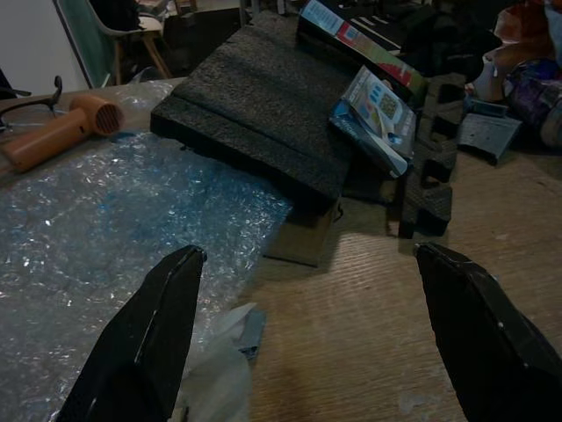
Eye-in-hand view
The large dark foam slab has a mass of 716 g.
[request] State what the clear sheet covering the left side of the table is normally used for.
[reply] It is bubble wrap, normally used to cushion and protect fragile items during packing or shipping.
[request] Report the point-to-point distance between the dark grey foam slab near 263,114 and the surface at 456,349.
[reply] 219 millimetres
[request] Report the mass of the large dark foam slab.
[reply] The large dark foam slab has a mass of 716 g.
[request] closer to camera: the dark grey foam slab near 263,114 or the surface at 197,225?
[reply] the surface at 197,225
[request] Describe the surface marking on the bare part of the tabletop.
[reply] The tabletop has a wood-grain pattern.
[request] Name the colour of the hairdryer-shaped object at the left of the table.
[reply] Orange-brown
